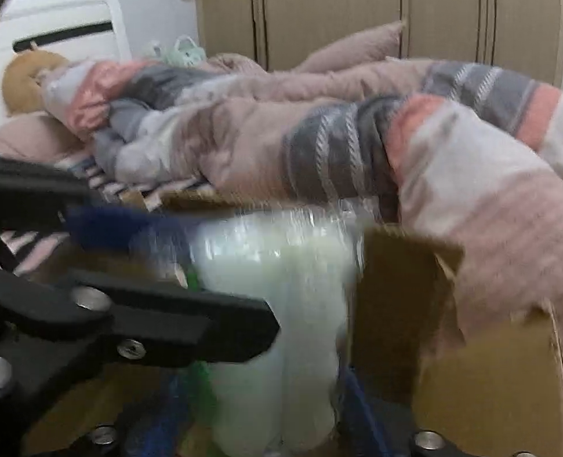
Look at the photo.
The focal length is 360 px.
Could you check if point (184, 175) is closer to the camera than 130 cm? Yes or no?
yes

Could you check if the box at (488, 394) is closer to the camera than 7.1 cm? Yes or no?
no

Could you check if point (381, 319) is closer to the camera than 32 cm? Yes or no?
yes

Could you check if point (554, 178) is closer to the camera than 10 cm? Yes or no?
no

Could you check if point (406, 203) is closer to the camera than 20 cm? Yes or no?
no

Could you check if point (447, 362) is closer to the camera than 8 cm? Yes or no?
no

